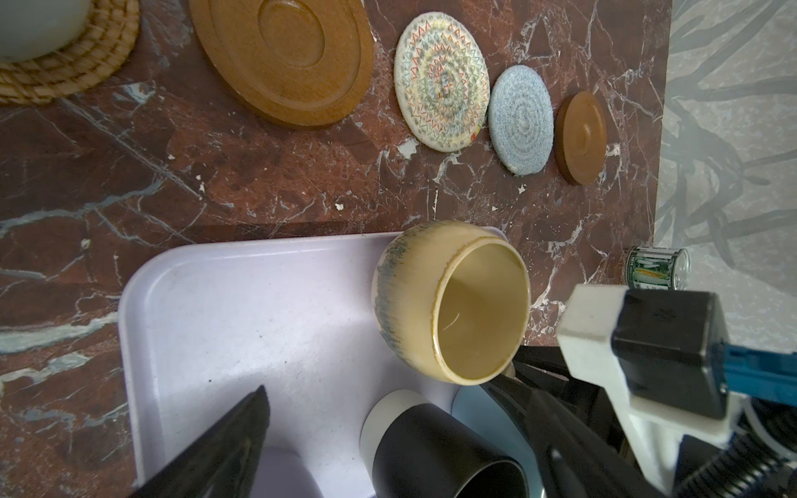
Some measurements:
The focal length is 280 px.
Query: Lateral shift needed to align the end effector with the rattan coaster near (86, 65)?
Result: Around 150mm to the left.
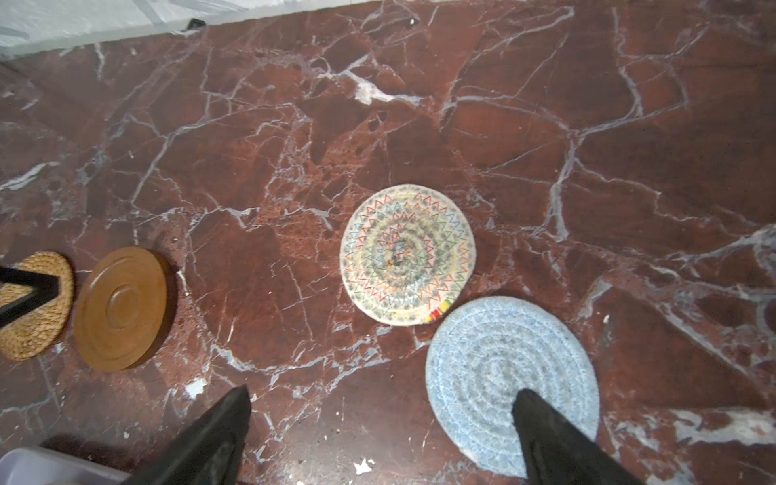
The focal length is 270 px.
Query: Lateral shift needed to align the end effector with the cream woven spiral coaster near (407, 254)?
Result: Around 21mm to the right.
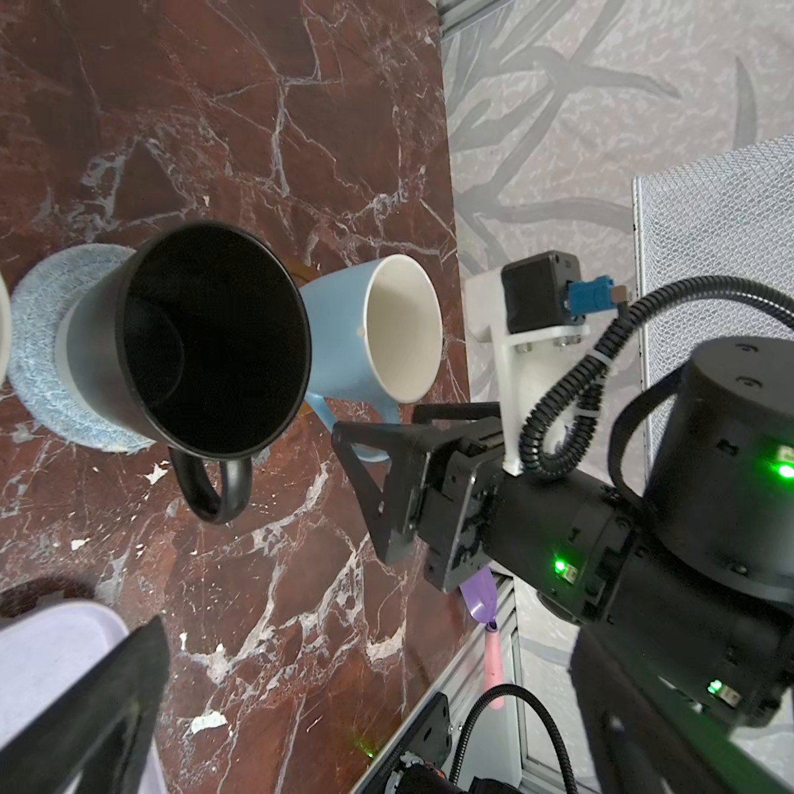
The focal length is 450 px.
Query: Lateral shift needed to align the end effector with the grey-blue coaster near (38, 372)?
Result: Around 159mm to the left.
